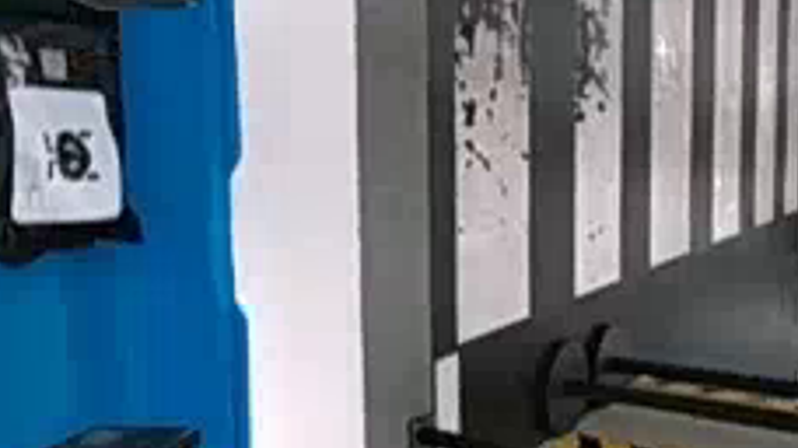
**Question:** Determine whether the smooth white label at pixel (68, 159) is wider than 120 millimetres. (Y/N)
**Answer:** N

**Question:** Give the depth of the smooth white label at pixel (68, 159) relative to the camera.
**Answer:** 369 millimetres

